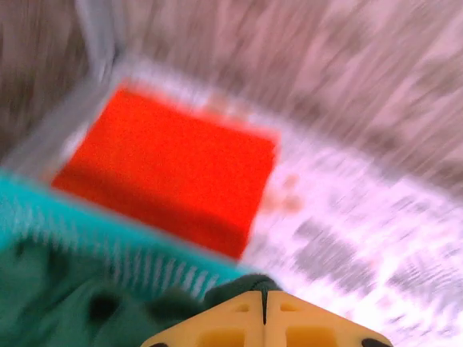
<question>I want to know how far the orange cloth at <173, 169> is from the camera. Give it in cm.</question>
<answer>approx. 40.9 cm</answer>
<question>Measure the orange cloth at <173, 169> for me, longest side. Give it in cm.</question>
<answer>approx. 24.1 cm</answer>
